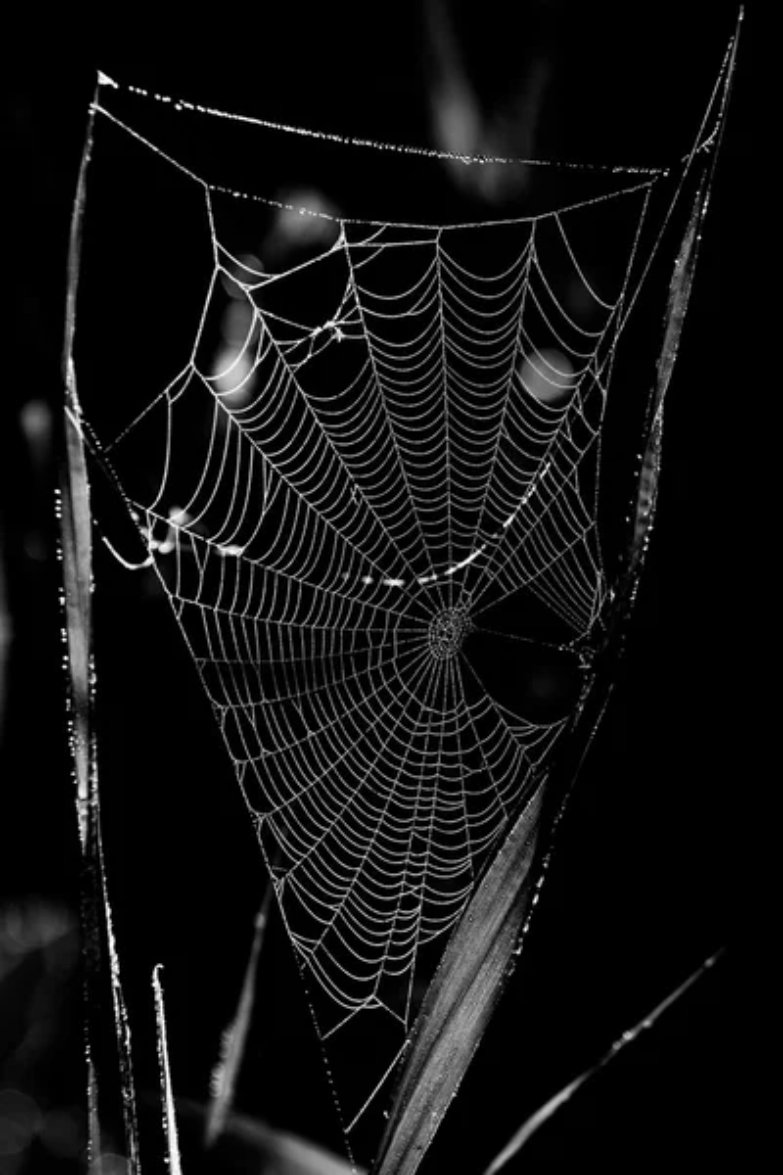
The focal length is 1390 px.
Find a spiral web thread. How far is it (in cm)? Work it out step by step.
Pixel: (384, 551)
Edges: (329, 1029), (423, 230)
Apparent span = √((423 − 329)² + (1029 − 230)²) = 805 px
Actual span ≈ 25.6 cm
Distance from the camera = focal length × actual span ÷ apparent span = 1390 × 25.6 ÷ 805 = 44.2 cm
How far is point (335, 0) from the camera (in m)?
0.424
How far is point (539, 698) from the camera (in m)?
0.456
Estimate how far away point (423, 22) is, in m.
0.418
